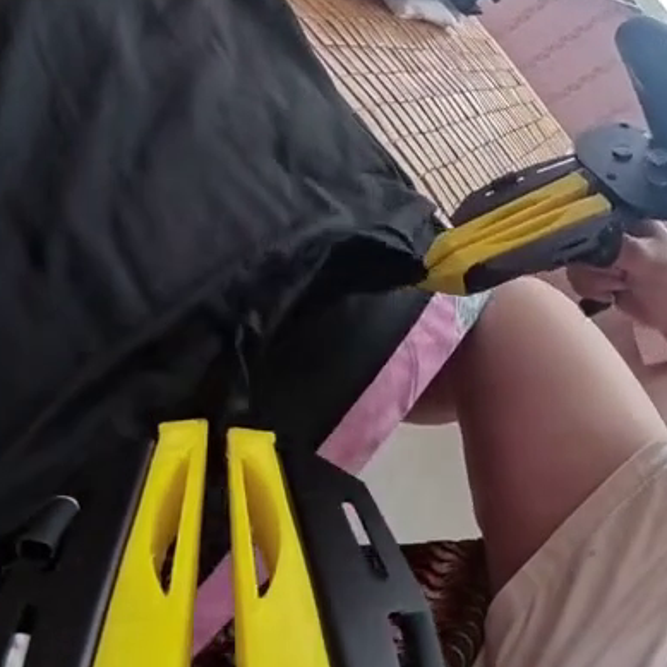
> By what amount is the surface at column 518, row 362 deeper than the surface at column 624, row 583?
About 7.1 inches.
> quick q: the surface at column 78, row 654 farther from cam than the surface at column 599, row 66? Answer yes or no.
No.
> Answer this for the image: the surface at column 564, row 573 closer to the camera than the surface at column 335, row 648? Answer yes or no.
No.
